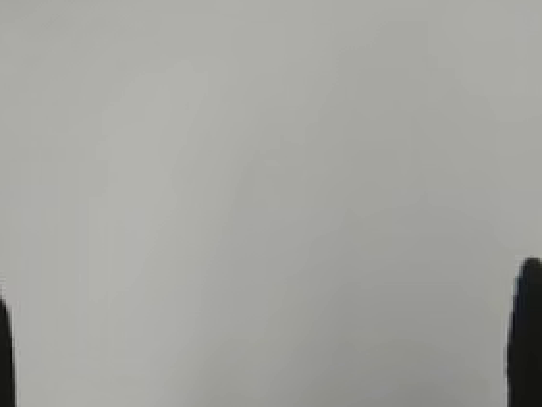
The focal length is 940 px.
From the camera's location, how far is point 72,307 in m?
0.362

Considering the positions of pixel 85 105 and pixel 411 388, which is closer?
pixel 411 388

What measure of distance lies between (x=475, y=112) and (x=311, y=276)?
113mm

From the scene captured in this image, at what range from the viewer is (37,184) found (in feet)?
1.279

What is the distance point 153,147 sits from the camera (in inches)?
15.83

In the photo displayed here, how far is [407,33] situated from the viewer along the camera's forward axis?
44.4 cm

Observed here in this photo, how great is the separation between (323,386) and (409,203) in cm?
8.9

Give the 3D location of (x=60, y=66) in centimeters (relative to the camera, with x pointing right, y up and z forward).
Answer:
(-9.4, 6.2, 42.2)

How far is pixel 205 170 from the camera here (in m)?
0.398

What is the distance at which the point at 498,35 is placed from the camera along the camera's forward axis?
1.466 ft

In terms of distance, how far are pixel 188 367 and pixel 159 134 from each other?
106mm

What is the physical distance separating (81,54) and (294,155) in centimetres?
10.9

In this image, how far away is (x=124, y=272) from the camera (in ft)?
1.216

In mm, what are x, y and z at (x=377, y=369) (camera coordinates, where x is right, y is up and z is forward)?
(39, -61, 356)

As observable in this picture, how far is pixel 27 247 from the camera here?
37.4 cm

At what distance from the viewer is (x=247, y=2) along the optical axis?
0.449 meters

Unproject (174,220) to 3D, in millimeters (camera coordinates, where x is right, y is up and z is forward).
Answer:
(-39, -7, 384)

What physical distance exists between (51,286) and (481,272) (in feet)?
0.553

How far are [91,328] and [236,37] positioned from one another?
0.510 ft

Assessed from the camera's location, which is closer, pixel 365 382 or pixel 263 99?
pixel 365 382
